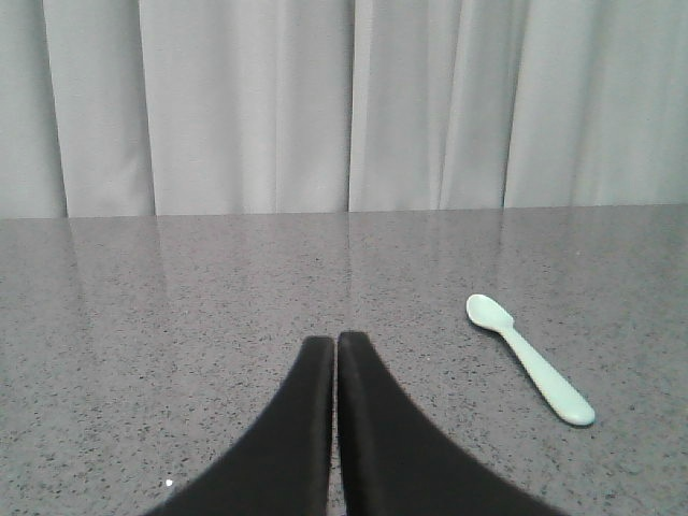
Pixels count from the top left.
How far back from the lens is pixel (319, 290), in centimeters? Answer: 49.1 centimeters
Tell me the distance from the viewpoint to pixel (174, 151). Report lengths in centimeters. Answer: 71.7 centimeters
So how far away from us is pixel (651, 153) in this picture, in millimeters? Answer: 777 millimeters
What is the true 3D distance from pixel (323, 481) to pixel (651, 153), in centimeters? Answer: 86.4 centimeters
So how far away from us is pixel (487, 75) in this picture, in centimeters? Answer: 72.1 centimeters
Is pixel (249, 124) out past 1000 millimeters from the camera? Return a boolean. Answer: False
